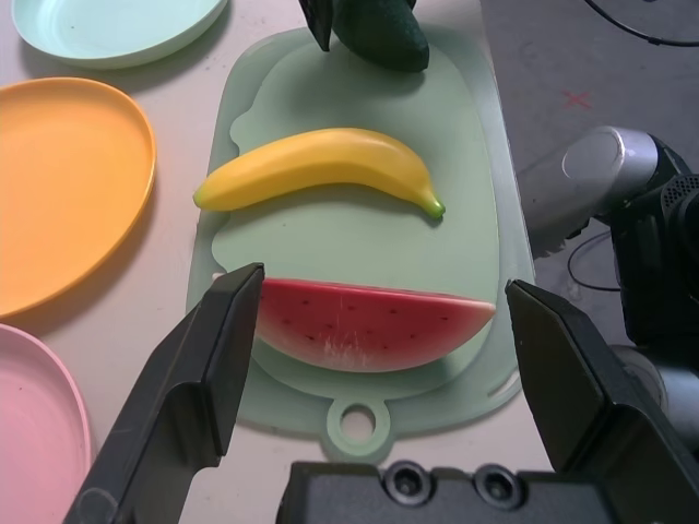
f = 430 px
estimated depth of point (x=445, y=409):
0.22 m
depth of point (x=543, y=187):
0.50 m
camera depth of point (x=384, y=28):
0.32 m
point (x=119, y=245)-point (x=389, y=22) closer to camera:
point (x=119, y=245)
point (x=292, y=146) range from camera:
0.27 m
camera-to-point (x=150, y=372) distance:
0.08 m
